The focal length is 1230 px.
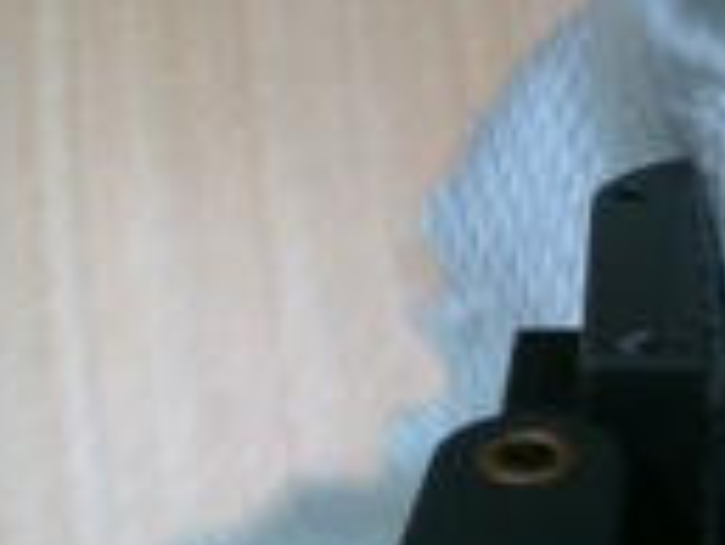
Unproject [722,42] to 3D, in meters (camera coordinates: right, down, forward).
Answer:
(0.030, -0.019, 0.099)

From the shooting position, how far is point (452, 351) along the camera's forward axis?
0.124 m

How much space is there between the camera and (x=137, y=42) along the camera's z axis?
0.160m

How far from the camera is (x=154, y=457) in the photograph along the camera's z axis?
13.7 centimetres

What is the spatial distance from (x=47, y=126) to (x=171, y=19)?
0.020 m

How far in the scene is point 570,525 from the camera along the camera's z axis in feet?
0.210

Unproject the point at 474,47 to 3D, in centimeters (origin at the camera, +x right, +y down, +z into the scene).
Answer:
(1.4, -2.8, 15.0)

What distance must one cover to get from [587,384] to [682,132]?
0.036 m

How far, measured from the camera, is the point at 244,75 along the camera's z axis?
15.5 centimetres

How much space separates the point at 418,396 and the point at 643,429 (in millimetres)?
55

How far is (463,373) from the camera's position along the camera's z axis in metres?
0.123

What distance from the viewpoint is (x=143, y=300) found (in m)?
0.145

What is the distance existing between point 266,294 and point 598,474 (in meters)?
0.079

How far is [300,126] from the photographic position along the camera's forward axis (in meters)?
0.150

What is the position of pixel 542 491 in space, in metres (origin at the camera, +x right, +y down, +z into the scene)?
(0.010, 0.012, 0.067)

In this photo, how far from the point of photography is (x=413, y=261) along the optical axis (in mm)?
139
